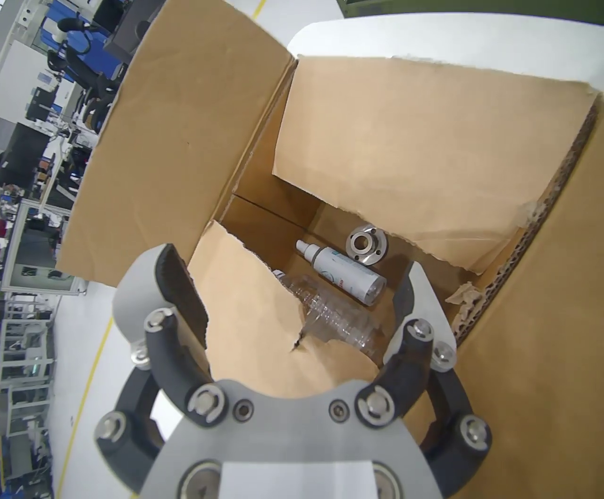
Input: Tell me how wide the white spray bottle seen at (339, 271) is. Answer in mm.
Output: About 39 millimeters
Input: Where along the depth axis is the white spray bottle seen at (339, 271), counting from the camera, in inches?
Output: About 11.3 inches
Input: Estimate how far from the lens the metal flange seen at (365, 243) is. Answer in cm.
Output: About 30.9 centimeters
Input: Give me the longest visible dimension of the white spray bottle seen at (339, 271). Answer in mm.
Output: About 137 millimeters
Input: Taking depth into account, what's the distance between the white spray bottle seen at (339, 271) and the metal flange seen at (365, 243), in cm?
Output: About 5.7 centimeters
